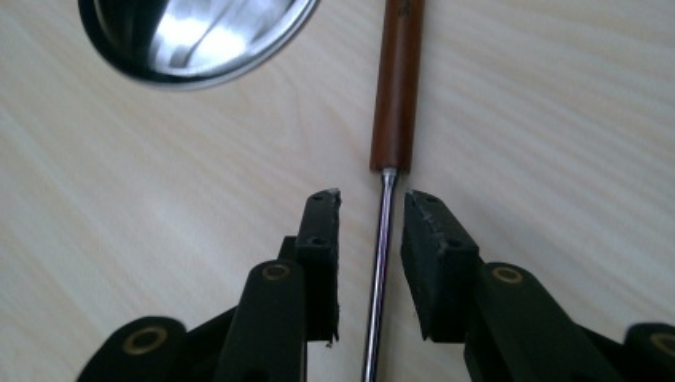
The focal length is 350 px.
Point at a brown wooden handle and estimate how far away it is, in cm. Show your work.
Pixel: (397, 129)
Endpoints: (378, 83), (416, 86)
Apparent size = √((416 - 378)² + (86 - 83)²) = 38 px
Actual size ≈ 1.7 cm
Depth = focal length · actual size / apparent size = 350 · 1.7 / 38 = 15.7 cm
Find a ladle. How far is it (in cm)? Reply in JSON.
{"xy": [179, 43], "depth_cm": 18.4}
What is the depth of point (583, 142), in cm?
14.4
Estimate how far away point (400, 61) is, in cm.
15.0
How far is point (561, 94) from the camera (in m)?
0.15
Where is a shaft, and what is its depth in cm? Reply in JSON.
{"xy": [390, 174], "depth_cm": 14.6}
